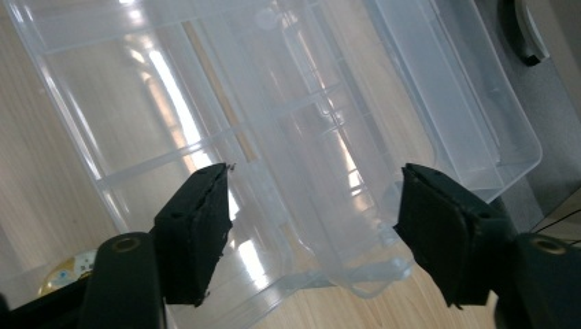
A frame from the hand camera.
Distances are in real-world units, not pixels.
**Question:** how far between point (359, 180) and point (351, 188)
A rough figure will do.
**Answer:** 16 millimetres.

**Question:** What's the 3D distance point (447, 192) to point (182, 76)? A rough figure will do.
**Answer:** 290 millimetres.

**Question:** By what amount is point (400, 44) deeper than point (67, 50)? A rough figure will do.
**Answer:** 140 millimetres.

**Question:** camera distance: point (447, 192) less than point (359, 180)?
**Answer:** Yes.

